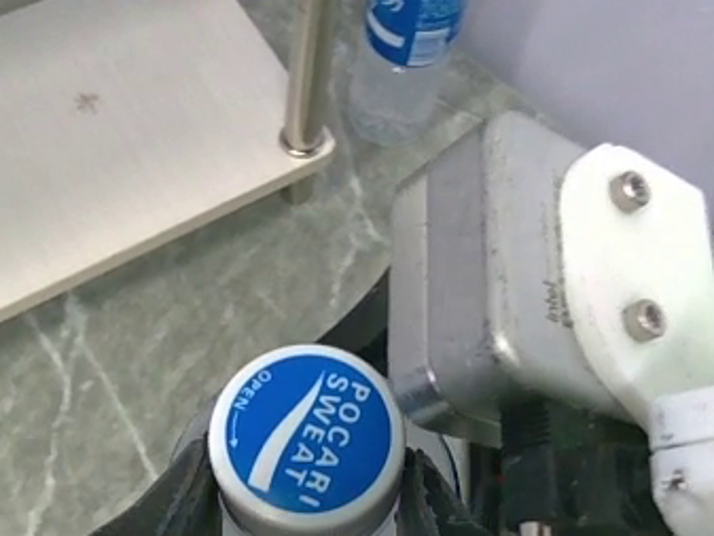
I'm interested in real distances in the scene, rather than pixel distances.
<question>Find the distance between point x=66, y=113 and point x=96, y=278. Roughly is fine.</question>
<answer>Looks like 11 cm.</answer>
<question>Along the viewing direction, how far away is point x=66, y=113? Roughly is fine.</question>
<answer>The depth is 55 cm.</answer>
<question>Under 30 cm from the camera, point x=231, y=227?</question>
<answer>No.</answer>
